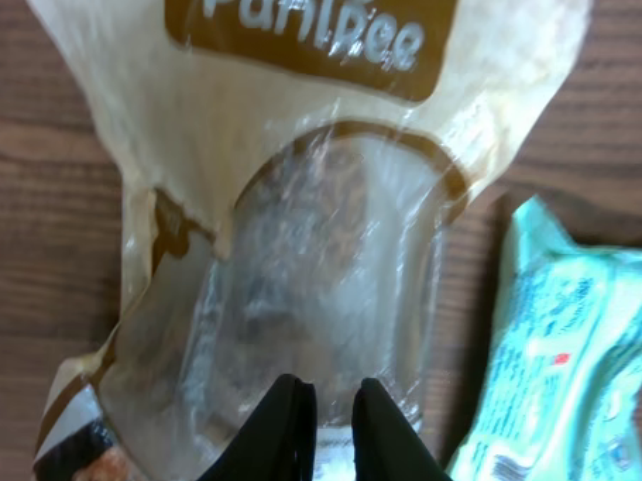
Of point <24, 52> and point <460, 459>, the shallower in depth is point <24, 52>.
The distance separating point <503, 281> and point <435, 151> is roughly 4.9cm.
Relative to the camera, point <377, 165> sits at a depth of 14.9cm.
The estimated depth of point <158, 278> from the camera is 15.4cm.
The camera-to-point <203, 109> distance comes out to 14.3cm.
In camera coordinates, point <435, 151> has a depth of 15.0cm.
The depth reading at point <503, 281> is 15.2cm.
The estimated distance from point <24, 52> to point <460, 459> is 20.4cm.
